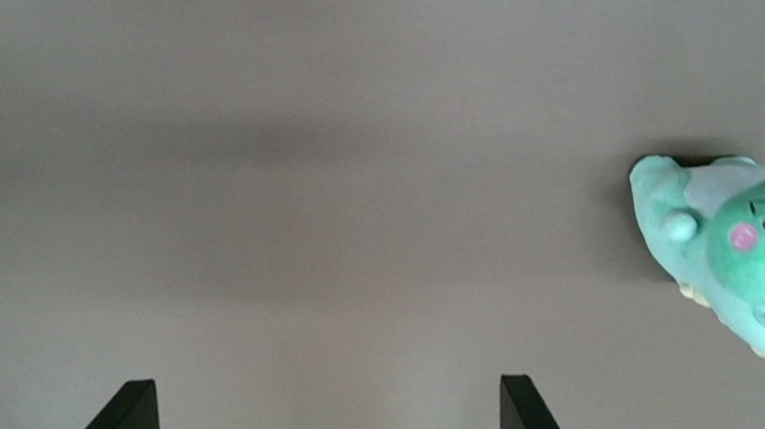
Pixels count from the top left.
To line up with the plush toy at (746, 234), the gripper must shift right.
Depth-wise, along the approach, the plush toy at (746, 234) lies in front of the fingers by 19.3 cm.
